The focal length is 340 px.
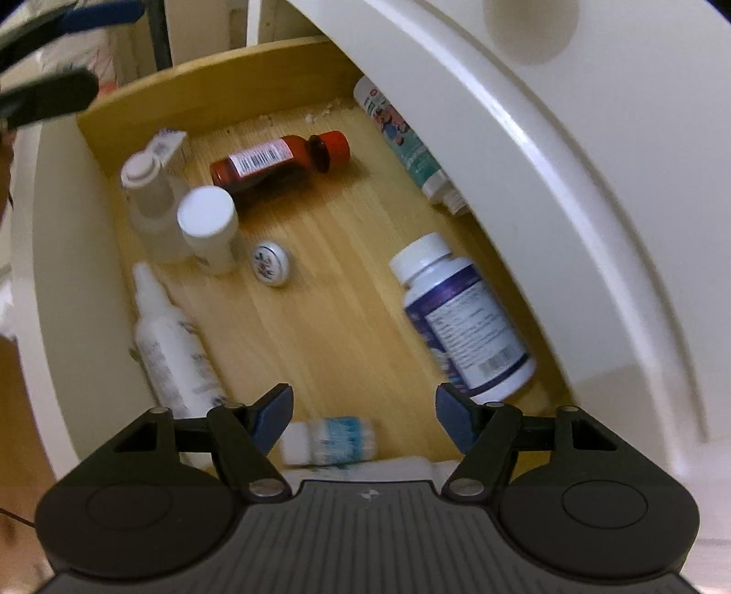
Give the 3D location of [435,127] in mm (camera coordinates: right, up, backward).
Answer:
(28, 74, -122)

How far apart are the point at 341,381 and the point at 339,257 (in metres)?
0.087

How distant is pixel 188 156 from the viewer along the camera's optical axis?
0.752 ft

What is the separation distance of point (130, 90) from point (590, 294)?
292 millimetres

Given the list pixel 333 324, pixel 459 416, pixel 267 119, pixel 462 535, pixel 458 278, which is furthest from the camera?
pixel 267 119

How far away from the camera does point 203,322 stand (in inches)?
7.96

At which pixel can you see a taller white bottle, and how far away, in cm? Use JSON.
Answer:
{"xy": [146, 183], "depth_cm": 14.1}

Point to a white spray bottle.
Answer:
(174, 338)

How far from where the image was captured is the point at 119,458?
0.174ft

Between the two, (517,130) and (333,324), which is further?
(333,324)

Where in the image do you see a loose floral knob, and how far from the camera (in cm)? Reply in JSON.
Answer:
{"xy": [271, 264], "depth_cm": 20.3}

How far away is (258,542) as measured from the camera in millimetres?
40

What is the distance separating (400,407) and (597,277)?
15.7 centimetres

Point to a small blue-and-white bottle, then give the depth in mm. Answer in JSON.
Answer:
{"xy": [329, 441], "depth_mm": 182}

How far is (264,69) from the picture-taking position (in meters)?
0.211

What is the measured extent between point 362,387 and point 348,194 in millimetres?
146

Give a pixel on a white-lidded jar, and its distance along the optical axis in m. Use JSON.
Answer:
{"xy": [208, 224], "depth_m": 0.159}

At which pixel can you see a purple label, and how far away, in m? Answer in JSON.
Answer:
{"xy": [466, 320], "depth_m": 0.191}

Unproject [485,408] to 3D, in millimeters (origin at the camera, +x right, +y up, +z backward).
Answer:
(36, -30, -94)

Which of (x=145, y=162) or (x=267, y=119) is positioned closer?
(x=145, y=162)

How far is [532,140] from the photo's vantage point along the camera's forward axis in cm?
9.0

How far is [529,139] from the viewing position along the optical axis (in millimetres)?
90

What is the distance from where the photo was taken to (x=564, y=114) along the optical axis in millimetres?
75
